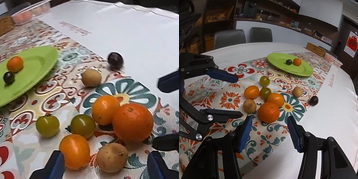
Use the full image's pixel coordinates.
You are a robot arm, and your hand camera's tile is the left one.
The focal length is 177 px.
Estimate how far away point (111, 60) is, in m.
0.27
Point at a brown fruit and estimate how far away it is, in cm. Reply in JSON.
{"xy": [112, 158], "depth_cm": 14.4}
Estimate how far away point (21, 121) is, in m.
0.24
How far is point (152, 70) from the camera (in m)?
0.26
